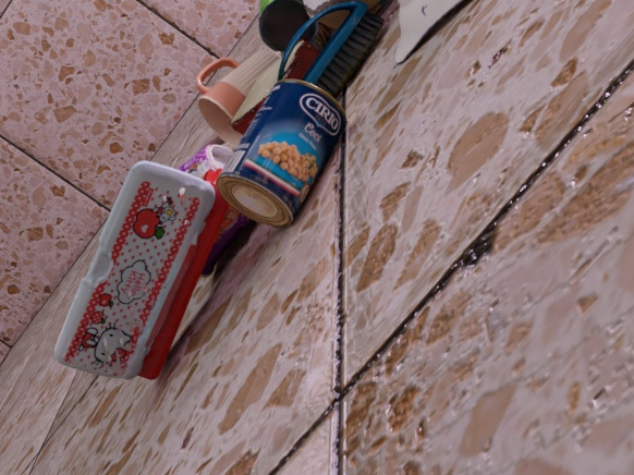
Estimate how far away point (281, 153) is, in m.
0.834
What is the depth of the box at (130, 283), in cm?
90.4
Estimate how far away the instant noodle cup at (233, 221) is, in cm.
100.8
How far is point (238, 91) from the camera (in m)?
1.234
